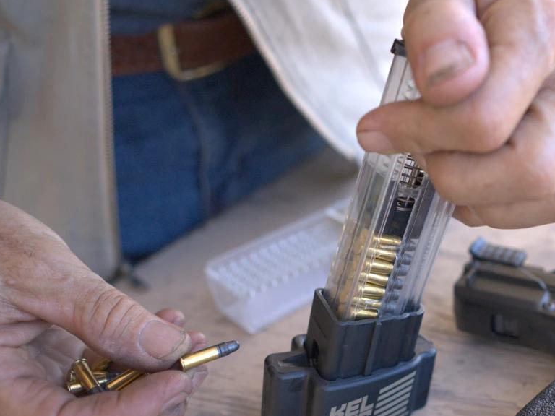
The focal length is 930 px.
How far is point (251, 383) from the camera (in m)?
0.495
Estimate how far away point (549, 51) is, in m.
0.361
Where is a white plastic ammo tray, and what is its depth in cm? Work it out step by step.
Position in the image: (276, 269)
Endpoints: (220, 310), (345, 216)
Size in the image = √((345 - 220)² + (310 - 216)²) = 156 px
Physical size ≈ 9.4 cm
Distance = focal length · physical size / size in the image = 930 · 9.4 / 156 = 56.0 cm
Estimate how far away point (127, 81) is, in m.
0.575
